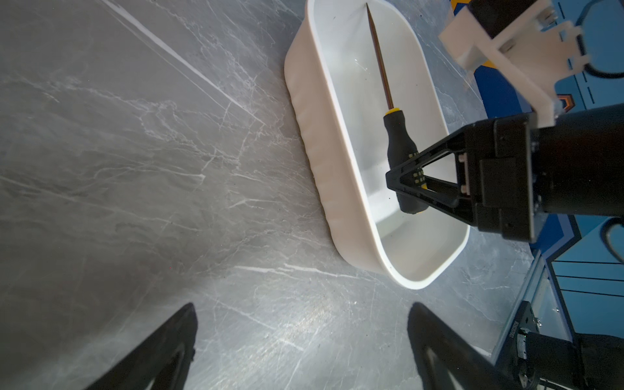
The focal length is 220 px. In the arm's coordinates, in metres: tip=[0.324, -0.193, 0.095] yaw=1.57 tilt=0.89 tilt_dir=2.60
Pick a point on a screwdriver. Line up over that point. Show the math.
Screwdriver: pixel (401, 147)
Spot straight below the gripper: (249, 290)
Offset right in the picture ≈ 0.120 m
Offset up in the picture ≈ 0.116 m
Picture right, in the arm's axes = (cos(yaw), sin(yaw)) = (cos(1.57), sin(1.57)) = (0.001, 1.000)
Picture up, in the arm's axes = (-sin(yaw), cos(yaw)) = (-1.000, 0.001)
Move = offset right · picture right + offset up · picture up = 0.120 · (0.001, 1.000) + 0.116 · (-1.000, 0.001) = (-0.116, 0.120) m
Goal = tip + move = (0.324, -0.193) + (-0.116, 0.120) = (0.208, -0.073) m
Length of the move = √((-0.116)² + 0.120²) = 0.167 m
Lined up already (within 0.02 m)? 0.167 ≥ 0.02, so no
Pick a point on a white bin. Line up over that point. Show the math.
White bin: pixel (339, 37)
Spot straight below the gripper: (249, 290)
Offset right in the picture ≈ 0.070 m
Offset up in the picture ≈ 0.232 m
Picture right, in the arm's axes = (cos(yaw), sin(yaw)) = (cos(1.57), sin(1.57)) = (0.001, 1.000)
Picture up, in the arm's axes = (-sin(yaw), cos(yaw)) = (-1.000, 0.001)
Move = offset right · picture right + offset up · picture up = 0.070 · (0.001, 1.000) + 0.232 · (-1.000, 0.001) = (-0.232, 0.070) m
Goal = tip + move = (0.324, -0.193) + (-0.232, 0.070) = (0.092, -0.123) m
Length of the move = √((-0.232)² + 0.070²) = 0.242 m
Lined up already (within 0.02 m)? 0.242 ≥ 0.02, so no
